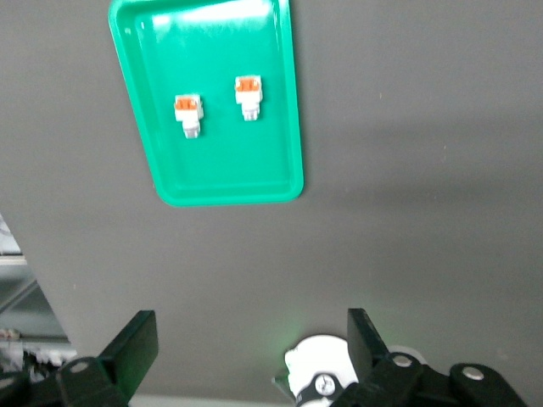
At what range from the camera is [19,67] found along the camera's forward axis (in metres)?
0.555

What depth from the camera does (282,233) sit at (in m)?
0.627

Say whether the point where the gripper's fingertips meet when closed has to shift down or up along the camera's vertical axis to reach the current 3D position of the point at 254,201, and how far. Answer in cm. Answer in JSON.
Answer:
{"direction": "up", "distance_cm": 7.2}

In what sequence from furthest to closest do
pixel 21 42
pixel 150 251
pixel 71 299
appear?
pixel 71 299, pixel 150 251, pixel 21 42

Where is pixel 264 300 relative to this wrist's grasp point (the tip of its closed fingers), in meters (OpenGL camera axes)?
(-0.011, -0.139, -0.543)

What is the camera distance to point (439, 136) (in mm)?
508

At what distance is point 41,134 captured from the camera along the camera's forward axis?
0.605 m

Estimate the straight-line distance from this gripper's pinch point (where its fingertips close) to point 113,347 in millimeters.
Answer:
68

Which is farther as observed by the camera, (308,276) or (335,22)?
(308,276)

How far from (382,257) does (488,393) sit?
1.817 ft

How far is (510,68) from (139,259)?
734 mm

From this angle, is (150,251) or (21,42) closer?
(21,42)

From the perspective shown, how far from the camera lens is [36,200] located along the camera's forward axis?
67.5cm

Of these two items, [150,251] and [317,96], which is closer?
[317,96]

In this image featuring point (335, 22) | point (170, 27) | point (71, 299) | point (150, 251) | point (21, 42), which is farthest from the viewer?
point (71, 299)

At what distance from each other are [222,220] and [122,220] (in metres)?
0.213

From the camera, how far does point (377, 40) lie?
1.521 ft

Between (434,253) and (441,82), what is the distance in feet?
0.985

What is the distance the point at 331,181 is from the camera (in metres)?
0.568

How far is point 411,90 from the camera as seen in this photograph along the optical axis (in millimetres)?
486

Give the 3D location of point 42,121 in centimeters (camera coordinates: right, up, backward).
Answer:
(-42.1, 15.6, -59.3)

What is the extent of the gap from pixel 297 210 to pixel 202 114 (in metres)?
0.233

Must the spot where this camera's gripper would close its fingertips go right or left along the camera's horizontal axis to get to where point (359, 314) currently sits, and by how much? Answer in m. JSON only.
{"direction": "right", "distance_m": 0.047}

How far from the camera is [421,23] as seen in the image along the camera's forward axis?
447 mm

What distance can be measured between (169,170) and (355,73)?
35.3cm

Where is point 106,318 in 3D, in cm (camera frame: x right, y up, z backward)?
(-41.3, -27.5, -80.4)

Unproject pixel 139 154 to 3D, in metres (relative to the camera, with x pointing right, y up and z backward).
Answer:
(-0.245, 0.095, -0.596)
